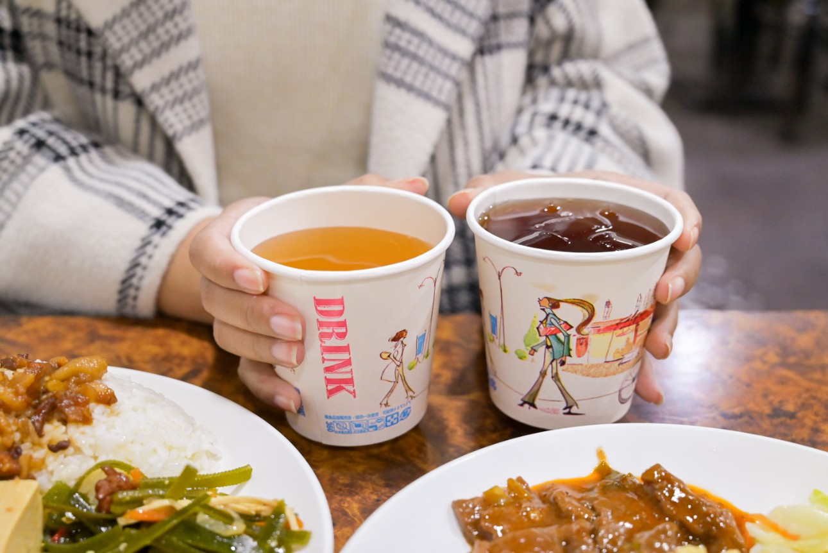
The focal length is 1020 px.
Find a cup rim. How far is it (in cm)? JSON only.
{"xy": [344, 274], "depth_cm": 34.9}
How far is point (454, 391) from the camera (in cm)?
43.4
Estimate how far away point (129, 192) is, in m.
0.514
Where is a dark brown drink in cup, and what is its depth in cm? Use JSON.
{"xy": [572, 224], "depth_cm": 39.2}
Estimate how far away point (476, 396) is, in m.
0.430
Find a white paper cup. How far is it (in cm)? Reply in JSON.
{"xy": [358, 312], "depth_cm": 35.8}
